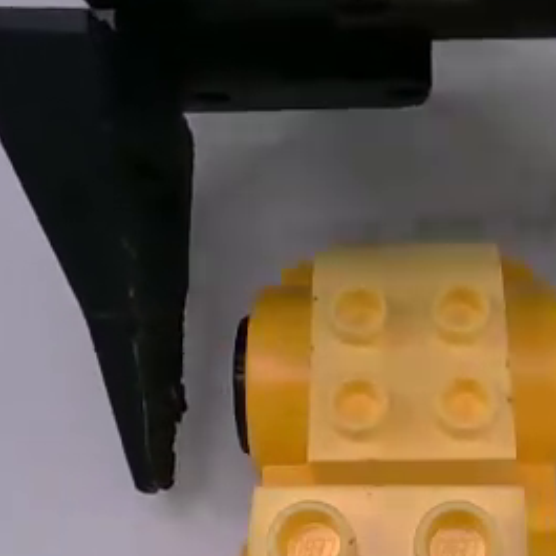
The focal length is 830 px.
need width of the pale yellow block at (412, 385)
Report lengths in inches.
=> Probably around 1.2 in.
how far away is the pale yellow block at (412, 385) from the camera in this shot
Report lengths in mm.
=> It's 128 mm away.
